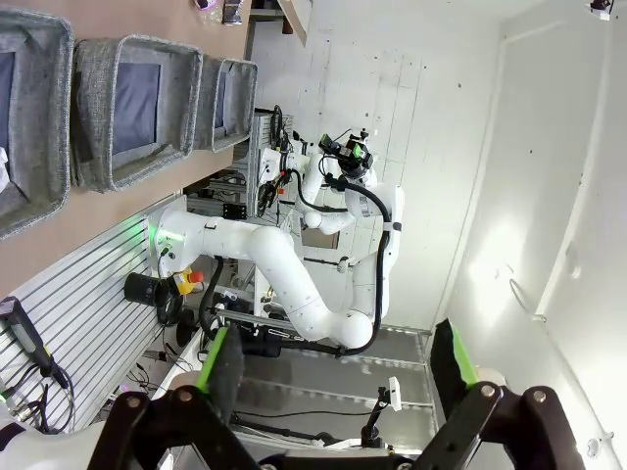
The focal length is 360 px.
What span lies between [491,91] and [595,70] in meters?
1.839

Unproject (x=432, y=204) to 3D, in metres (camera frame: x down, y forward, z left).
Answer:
(-0.419, 3.789, -1.265)

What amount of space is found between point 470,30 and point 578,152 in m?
2.199

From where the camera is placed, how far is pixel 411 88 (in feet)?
11.334

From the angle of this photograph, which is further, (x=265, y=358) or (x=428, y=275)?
(x=428, y=275)

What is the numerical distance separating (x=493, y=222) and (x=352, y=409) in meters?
2.232

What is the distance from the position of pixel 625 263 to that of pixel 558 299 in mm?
606

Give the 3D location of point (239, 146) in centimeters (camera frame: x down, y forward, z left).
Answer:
(-56.5, 201.8, 46.5)

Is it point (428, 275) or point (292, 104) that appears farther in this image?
point (428, 275)

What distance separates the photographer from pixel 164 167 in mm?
566

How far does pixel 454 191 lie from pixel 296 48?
2.317 m

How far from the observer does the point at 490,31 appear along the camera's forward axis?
313.2 cm

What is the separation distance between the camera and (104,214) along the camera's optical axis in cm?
52.8

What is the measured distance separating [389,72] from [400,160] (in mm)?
955

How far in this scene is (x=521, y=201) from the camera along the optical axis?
258.9cm

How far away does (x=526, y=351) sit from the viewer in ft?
6.811

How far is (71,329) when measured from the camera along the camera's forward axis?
2.058ft

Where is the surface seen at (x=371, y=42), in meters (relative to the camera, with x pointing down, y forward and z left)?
(-2.115, 3.337, -0.568)

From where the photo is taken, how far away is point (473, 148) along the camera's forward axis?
3.554 meters

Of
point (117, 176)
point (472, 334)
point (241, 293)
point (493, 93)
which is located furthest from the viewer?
point (493, 93)

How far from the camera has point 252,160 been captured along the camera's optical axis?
1.917 meters

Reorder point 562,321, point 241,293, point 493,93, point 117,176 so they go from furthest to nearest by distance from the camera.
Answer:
1. point 493,93
2. point 241,293
3. point 562,321
4. point 117,176

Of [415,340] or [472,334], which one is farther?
[415,340]
